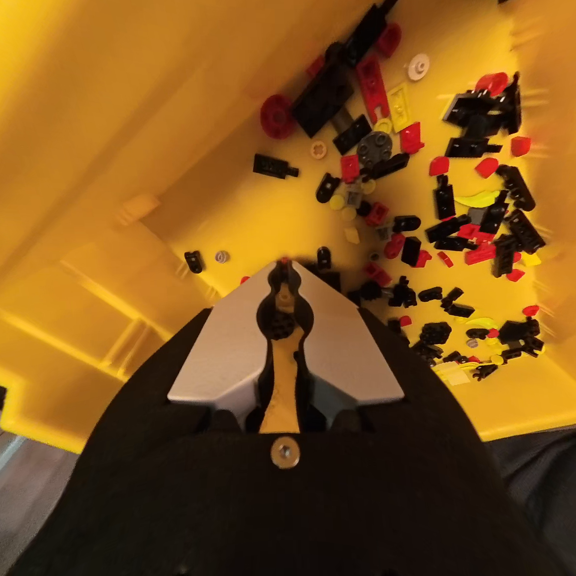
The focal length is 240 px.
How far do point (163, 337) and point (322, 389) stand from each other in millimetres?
92

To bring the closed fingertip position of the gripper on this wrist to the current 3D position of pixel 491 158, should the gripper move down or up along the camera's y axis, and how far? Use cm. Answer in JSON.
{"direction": "up", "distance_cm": 4.7}

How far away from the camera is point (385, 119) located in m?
0.107

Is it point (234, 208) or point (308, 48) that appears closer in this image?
point (308, 48)

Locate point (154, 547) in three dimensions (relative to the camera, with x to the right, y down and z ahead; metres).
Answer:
(-0.021, 0.042, 0.039)

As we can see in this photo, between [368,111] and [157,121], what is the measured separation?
9.1 cm

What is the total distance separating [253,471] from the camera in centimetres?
4.7

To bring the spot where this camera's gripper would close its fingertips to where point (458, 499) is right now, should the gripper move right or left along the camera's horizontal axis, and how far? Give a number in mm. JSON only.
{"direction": "right", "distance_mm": 31}

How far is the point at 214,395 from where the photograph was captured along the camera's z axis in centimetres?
6.4

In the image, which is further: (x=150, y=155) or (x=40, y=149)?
(x=150, y=155)

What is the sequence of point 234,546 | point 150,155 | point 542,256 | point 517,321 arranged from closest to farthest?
point 234,546
point 150,155
point 542,256
point 517,321

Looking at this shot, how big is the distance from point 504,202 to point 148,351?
0.195m

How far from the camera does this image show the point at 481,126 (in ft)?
0.343

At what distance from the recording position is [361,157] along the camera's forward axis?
11.6 centimetres

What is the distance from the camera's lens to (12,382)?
75 millimetres

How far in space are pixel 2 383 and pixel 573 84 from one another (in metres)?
0.213

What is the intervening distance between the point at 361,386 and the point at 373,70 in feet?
0.392

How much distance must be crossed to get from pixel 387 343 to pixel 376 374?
0.014m

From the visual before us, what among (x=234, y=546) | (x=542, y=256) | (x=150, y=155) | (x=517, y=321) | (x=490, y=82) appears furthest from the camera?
(x=517, y=321)

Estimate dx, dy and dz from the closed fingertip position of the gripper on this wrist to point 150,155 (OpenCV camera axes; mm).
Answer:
(-41, -24, -80)

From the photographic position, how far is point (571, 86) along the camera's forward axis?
85 mm

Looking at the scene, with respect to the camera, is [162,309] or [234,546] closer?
[234,546]

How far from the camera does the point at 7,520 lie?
131.4 cm

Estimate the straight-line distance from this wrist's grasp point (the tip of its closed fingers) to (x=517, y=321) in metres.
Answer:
0.179

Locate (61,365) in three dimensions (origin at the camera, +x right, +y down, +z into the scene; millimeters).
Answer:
(-81, 28, 86)

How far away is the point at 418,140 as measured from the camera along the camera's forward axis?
0.363ft

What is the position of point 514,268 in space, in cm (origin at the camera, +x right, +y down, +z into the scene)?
(14.5, -1.3, 15.5)
